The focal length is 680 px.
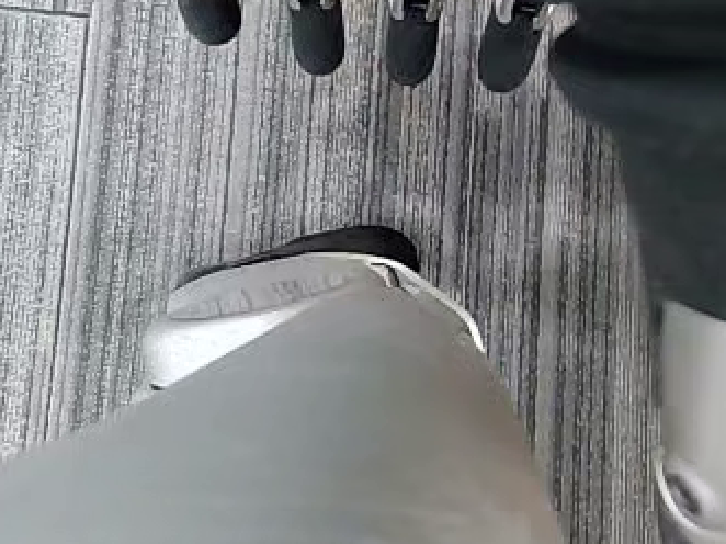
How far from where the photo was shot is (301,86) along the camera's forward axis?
1.761ft

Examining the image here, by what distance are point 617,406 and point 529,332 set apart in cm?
9.0

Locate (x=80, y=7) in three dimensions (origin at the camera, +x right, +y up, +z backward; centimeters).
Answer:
(-22.2, 20.8, -52.6)

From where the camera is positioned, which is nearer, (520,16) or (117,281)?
(520,16)

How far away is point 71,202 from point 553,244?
1.244ft

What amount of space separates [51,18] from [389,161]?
286 millimetres

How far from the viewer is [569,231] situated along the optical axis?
548mm

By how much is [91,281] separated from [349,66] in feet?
0.861

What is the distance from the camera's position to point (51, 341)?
0.521 meters

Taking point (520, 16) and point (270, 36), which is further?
point (270, 36)

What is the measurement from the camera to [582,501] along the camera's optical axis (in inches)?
21.37

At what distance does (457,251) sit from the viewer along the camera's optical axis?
54.1cm

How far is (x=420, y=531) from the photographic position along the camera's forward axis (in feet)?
0.432

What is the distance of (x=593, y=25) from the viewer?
0.060 metres

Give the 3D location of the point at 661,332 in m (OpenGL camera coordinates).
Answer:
(0.033, -0.007, -0.077)

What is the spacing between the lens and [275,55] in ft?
1.757

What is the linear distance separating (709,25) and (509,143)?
0.510m

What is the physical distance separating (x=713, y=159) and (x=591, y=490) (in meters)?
0.539

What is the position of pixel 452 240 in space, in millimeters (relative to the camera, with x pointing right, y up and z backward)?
(71, 26, -542)

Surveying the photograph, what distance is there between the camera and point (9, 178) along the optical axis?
1.710 ft

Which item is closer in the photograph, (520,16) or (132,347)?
(520,16)
